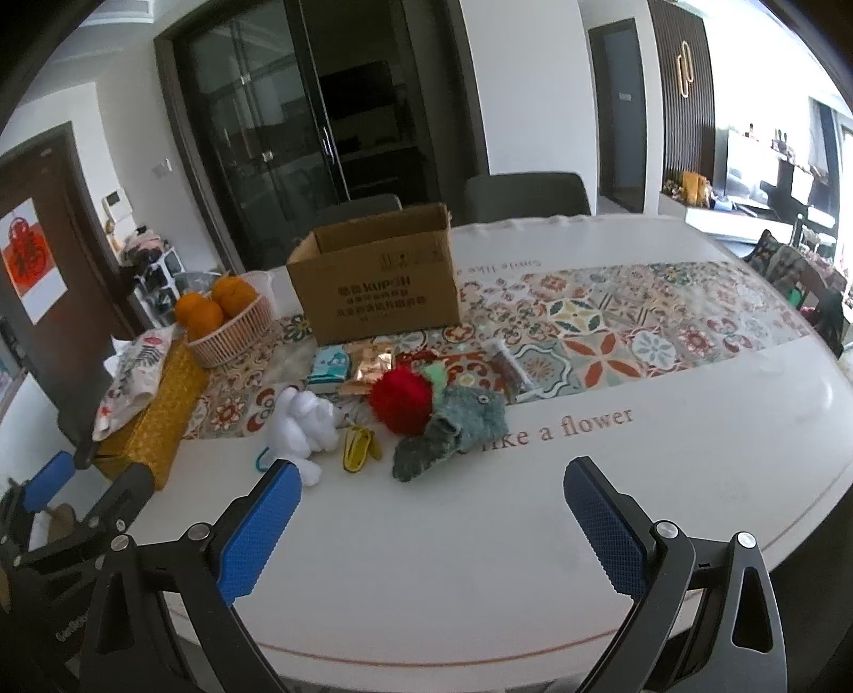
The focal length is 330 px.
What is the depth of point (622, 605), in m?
0.189
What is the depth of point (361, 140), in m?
1.499
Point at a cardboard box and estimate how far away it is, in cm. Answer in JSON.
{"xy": [368, 275], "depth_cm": 42.6}
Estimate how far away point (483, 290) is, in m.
0.556
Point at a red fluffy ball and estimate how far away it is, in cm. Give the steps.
Location: (401, 395)
Opposite edges: (389, 429), (414, 372)
Size in pixels = √((414 - 389)² + (429 - 372)²) = 62 px
Physical size ≈ 6.7 cm
Depth = focal length · physical size / size in pixels = 330 · 6.7 / 62 = 35.7 cm
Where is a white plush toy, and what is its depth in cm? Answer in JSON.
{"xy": [303, 424], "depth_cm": 33.8}
